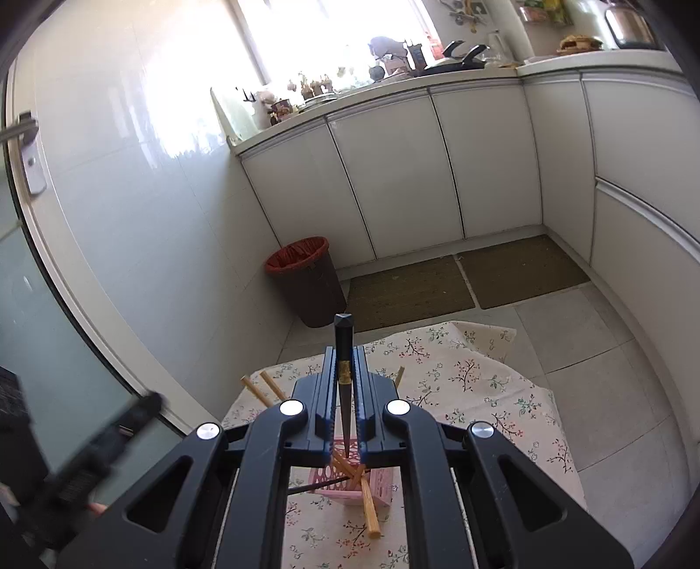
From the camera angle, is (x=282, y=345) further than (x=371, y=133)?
Yes

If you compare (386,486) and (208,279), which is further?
(208,279)

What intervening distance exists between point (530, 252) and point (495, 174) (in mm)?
365

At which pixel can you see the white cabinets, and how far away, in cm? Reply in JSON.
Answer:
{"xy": [394, 175], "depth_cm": 96.0}

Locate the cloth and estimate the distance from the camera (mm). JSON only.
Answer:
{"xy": [481, 394], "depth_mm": 355}

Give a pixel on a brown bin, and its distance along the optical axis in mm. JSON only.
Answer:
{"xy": [306, 285], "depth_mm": 965}

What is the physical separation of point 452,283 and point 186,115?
1.19 meters

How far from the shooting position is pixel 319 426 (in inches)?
2.79

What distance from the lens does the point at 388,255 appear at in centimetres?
117.5

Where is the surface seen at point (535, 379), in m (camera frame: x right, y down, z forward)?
(0.504, 0.239, 0.556)

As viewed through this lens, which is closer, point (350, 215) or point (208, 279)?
point (208, 279)

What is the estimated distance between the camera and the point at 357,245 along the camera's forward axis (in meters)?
1.16

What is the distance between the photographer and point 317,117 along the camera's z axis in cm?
85.5

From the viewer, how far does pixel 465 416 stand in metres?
0.34

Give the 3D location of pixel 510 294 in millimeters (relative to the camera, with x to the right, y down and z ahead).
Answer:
(588, 19, 831)

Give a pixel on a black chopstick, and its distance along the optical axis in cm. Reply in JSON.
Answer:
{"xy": [344, 350], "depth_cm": 11.6}

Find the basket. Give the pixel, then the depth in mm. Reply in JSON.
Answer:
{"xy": [385, 486], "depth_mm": 261}

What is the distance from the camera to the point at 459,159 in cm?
87.9

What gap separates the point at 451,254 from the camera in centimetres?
115.1

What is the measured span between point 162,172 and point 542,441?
101.8 centimetres

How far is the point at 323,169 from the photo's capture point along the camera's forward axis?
0.98 meters

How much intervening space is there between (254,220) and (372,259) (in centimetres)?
53.8
